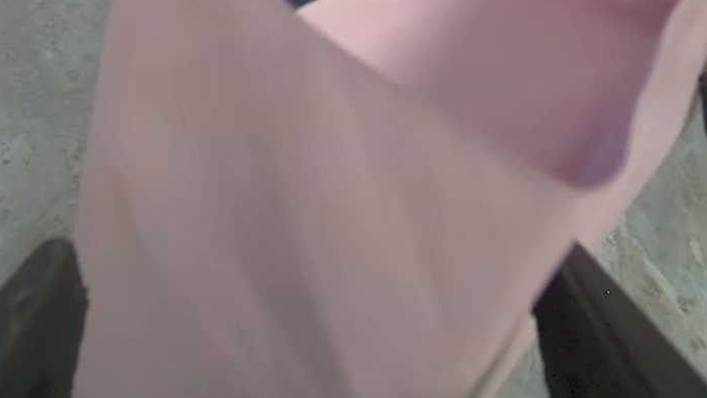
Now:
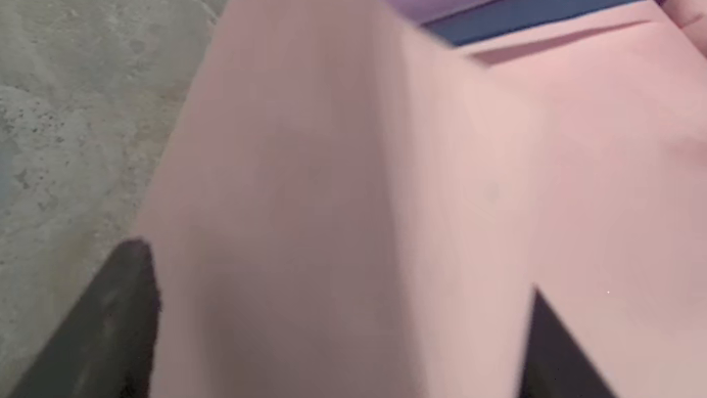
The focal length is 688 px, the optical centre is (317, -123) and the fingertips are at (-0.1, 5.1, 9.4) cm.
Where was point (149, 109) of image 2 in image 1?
[88, 126]
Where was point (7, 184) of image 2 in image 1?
out of view
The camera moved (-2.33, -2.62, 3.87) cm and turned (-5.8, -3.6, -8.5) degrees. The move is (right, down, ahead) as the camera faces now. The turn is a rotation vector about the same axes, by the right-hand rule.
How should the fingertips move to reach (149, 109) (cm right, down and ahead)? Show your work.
Same point in image 1: (88, 126)
Lens distortion: small
Corrected for the turn = (88, 126) rotated by (5.8, 3.6, 8.5) degrees = (113, 15)
Shift in y = 15 − 109 = -94 px
Pixels from centre = 15 − (-123) = 138 px
Depth = (focal length × move down − pixels from centre × move ahead) / shift = (688 × (-2.62) − 138 × 3.87) / (-94) = (-1802.56 − 534.06) / (-94) = -2336.62 / (-94) = 24.9 cm
Right of the camera ≈ -6.0 cm
Down from the camera ≈ 7.8 cm
From the fingertips = (right, down, depth) − fingertips = (-6.0, 7.8, 24.9) − (-0.1, 5.1, 9.4) = (-5.9, 2.7, 15.5) cm
Between the fingers? no
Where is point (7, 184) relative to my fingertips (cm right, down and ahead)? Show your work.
Same point in image 1: out of view, so can't triangulate
Estimated depth ≈ 20.9 cm
Right of the camera ≈ -9.4 cm
Down from the camera ≈ 8.7 cm
From the fingertips = (right, down, depth) − fingertips = (-9.4, 8.7, 20.9) − (-0.1, 5.1, 9.4) = (-9.3, 3.6, 11.5) cm
Between the fingers? no
